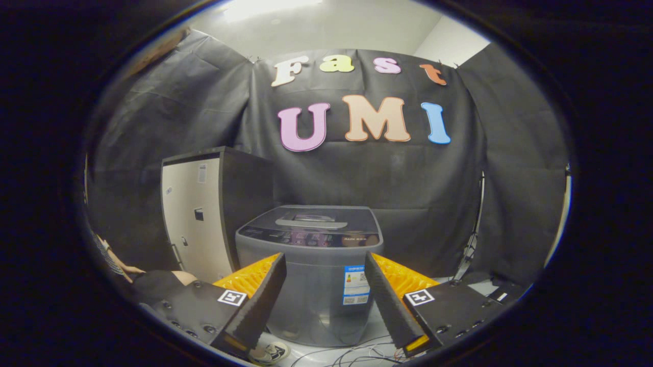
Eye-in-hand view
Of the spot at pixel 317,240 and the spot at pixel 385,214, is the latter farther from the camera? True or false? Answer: True
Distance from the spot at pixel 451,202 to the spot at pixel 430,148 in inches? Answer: About 13.9 inches
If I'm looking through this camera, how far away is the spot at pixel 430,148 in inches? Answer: About 28.9 inches
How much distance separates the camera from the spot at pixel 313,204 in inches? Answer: About 32.6 inches
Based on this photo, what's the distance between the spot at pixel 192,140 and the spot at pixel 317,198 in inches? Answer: About 28.5 inches
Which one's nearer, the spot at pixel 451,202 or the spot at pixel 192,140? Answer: The spot at pixel 192,140
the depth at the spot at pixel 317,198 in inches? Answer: About 32.5 inches
